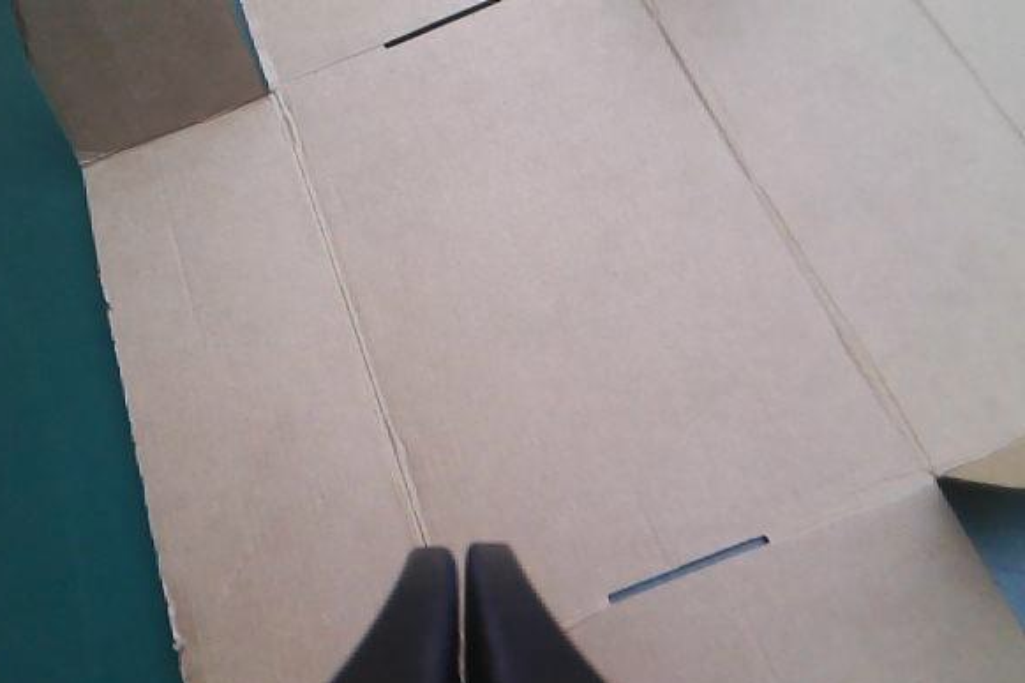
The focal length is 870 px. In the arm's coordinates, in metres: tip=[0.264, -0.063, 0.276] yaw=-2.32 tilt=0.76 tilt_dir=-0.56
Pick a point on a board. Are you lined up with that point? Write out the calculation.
Board: pixel (567, 318)
Going straight down, the gripper lands at: (568, 676)
Error right in the picture: about 0.011 m
Error up in the picture: about 0.135 m
Picture right, in the arm's axes = (cos(yaw), sin(yaw)) = (cos(-2.32), sin(-2.32)) = (-0.681, -0.732)
Picture up, in the arm's axes = (-sin(yaw), cos(yaw)) = (0.732, -0.681)
Move = error right * picture right + error up * picture up = 0.011 * (-0.681, -0.732) + 0.135 * (0.732, -0.681) = (0.091, -0.100) m
New position = tip + move = (0.264, -0.063) + (0.091, -0.100) = (0.355, -0.163) m
Length of the move = sqrt(0.091^2 + (-0.100)^2) = 0.135 m
Lined up (within 0.02 m)? 0.135 >= 0.02, so no
